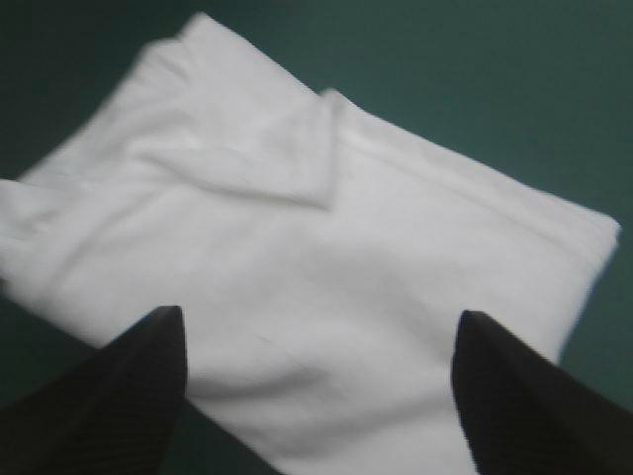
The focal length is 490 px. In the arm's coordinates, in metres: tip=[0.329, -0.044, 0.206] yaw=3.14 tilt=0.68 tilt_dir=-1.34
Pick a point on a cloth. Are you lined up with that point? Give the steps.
Cloth: pixel (321, 241)
Going straight down, the gripper lands at: (361, 354)
Gap right in the image ~ -0.021 m
Gap up in the image ~ 0.058 m
Image right, in the arm's axes = (cos(yaw), sin(yaw)) = (cos(3.14), sin(3.14)) = (-1.000, 0.002)
Image up, in the arm's axes = (-sin(yaw), cos(yaw)) = (-0.002, -1.000)
Move = gap right * image right + gap up * image up = -0.021 * (-1.000, 0.002) + 0.058 * (-0.002, -1.000) = (0.021, -0.058) m
New position = tip + move = (0.329, -0.044) + (0.021, -0.058) = (0.350, -0.102) m
Distance to move = sqrt(0.021**2 + (-0.058)**2) = 0.062 m
Lined up (within 0.02 m)? 0.062 >= 0.02, so no
